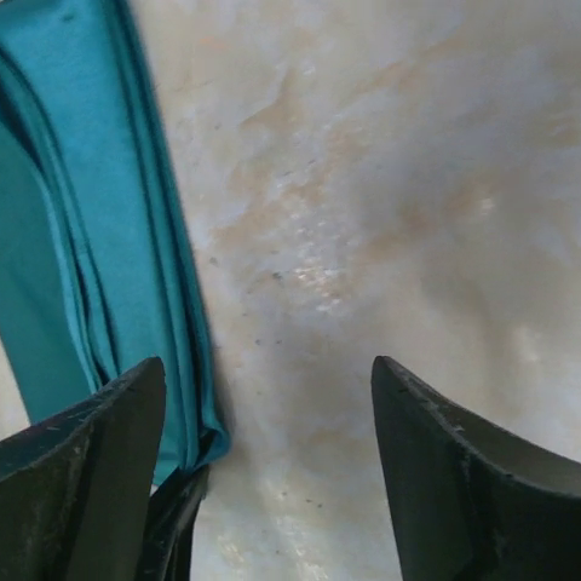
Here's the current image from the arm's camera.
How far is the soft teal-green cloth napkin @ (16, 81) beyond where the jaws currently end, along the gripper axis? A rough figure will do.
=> I'd say 132 millimeters.
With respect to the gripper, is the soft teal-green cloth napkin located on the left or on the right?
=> For the soft teal-green cloth napkin, it's left.
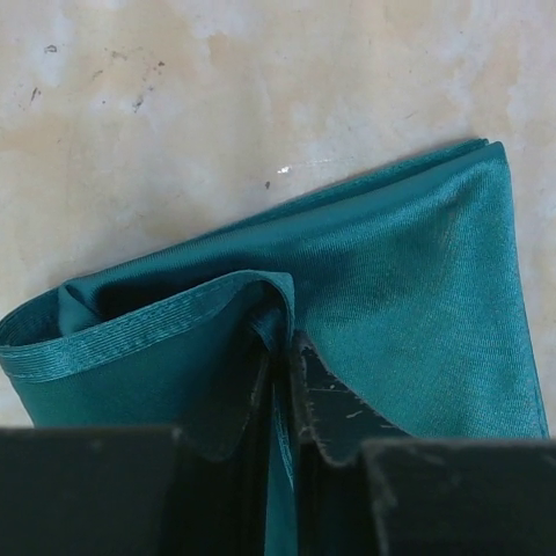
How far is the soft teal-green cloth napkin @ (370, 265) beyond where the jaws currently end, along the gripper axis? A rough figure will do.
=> I'd say 22 millimeters.
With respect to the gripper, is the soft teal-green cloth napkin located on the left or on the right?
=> For the soft teal-green cloth napkin, it's right.
